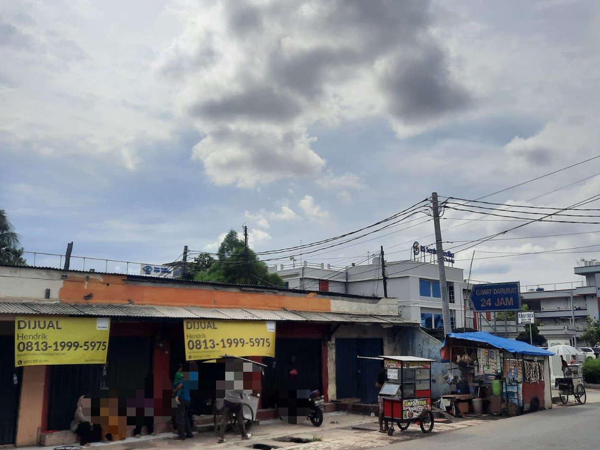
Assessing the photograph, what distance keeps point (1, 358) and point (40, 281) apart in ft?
6.16

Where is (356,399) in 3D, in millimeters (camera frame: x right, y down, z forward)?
(2052, 6358, 19174)

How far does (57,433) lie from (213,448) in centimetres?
360

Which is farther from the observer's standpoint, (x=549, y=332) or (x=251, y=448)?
(x=549, y=332)

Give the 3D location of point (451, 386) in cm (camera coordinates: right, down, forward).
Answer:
(540, 576, 1868)

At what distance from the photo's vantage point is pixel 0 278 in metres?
12.3

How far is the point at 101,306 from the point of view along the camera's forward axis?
13.3m

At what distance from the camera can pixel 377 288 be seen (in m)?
51.9

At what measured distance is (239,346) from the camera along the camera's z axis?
1469 cm

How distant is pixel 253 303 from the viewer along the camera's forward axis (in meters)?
17.1

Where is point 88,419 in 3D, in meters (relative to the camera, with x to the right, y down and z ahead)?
(-4.83, 4.46, 12.27)

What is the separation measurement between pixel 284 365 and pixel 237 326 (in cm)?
363

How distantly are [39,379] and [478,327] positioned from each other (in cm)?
4696

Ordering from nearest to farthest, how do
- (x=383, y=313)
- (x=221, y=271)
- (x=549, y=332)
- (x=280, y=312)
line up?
(x=280, y=312)
(x=383, y=313)
(x=221, y=271)
(x=549, y=332)

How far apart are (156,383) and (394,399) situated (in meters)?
6.33

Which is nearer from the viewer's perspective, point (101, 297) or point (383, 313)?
point (101, 297)

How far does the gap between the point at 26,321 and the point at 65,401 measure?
257cm

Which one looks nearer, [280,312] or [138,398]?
[138,398]

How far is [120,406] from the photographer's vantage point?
12.6m

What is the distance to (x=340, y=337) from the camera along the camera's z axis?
19465 mm

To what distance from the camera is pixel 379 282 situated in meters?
52.1

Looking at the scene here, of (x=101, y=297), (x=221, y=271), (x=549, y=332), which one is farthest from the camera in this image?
(x=549, y=332)

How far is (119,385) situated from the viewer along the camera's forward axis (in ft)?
45.2
